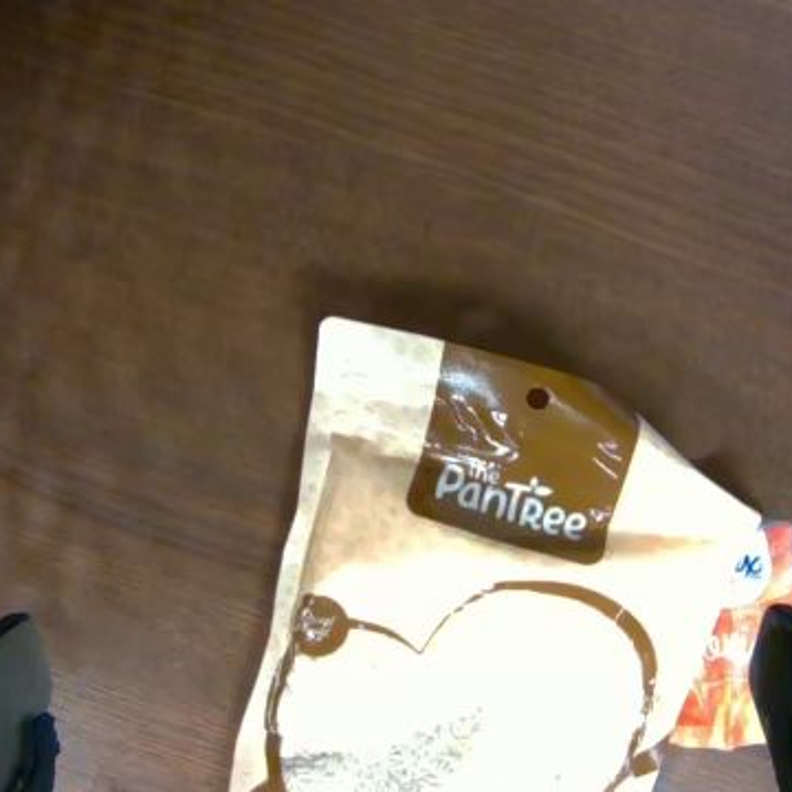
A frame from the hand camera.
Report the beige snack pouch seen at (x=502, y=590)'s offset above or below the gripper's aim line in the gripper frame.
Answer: 95mm down.
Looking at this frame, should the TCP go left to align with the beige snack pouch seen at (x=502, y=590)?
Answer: No.
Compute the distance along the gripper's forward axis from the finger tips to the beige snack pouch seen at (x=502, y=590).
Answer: 121mm.
